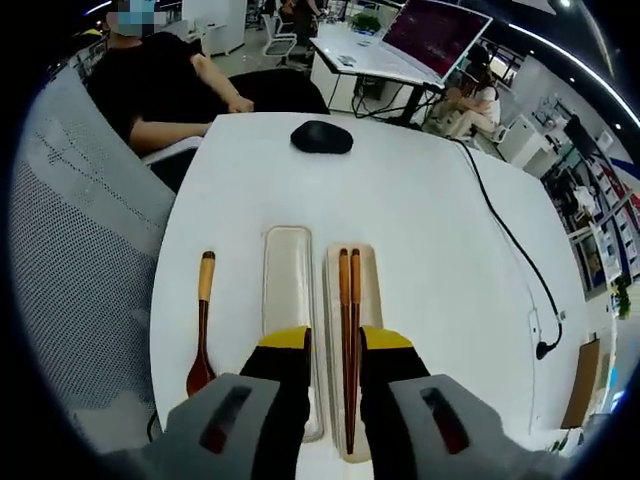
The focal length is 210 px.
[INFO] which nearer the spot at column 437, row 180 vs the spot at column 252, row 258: The spot at column 252, row 258
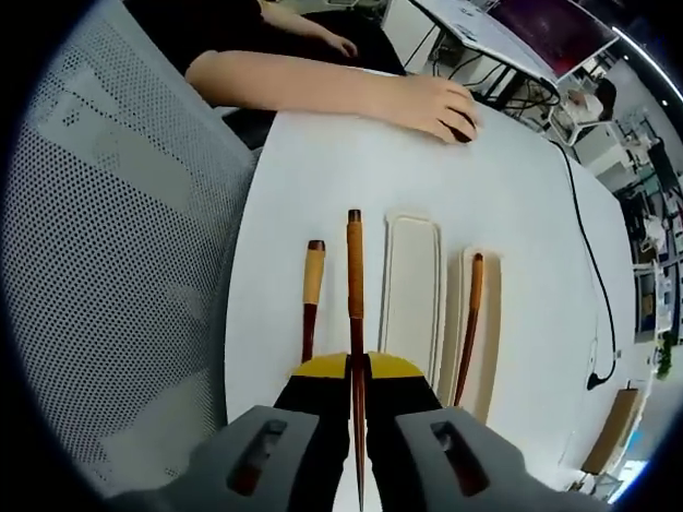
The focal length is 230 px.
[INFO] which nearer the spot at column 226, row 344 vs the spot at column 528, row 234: The spot at column 226, row 344
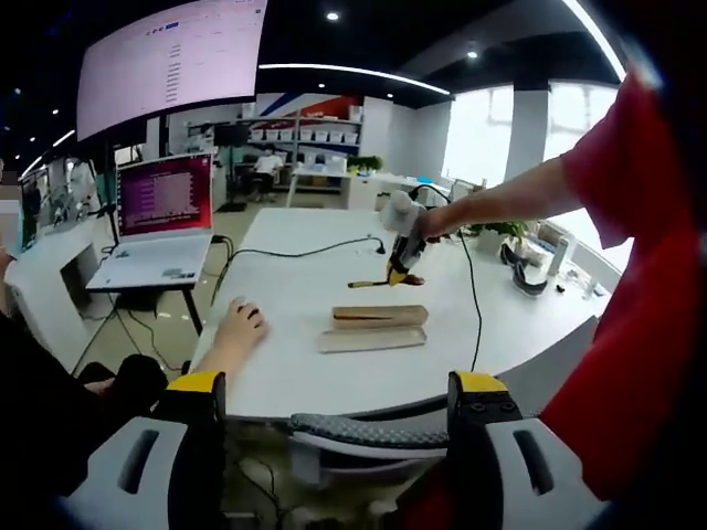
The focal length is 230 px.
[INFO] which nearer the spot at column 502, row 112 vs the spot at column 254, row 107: The spot at column 502, row 112
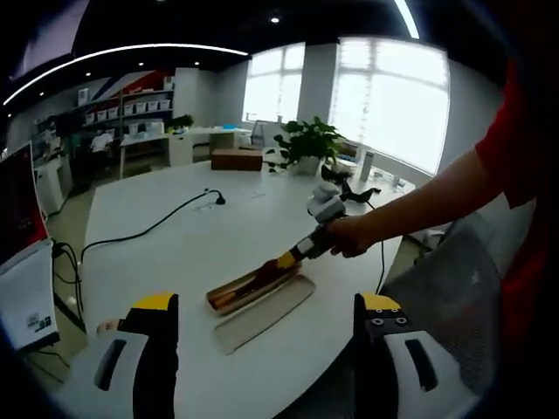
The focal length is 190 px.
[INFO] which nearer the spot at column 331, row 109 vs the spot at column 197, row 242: The spot at column 197, row 242
